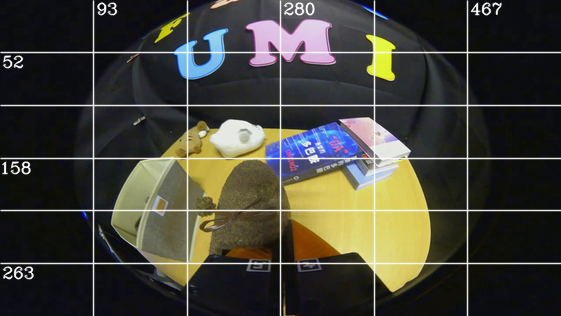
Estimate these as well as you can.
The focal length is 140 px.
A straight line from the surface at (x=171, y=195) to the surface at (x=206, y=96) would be sixty-three centimetres long.
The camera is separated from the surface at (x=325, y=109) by sixty-two centimetres.
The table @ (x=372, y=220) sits twenty-nine centimetres from the camera.
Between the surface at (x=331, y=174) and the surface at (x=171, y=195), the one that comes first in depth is the surface at (x=171, y=195).
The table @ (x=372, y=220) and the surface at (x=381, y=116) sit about sixty-one centimetres from each other.
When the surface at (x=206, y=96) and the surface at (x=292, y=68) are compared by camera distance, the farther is the surface at (x=206, y=96).
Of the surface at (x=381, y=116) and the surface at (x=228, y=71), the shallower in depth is the surface at (x=228, y=71).
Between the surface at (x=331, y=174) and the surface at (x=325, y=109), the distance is thirty-nine centimetres.
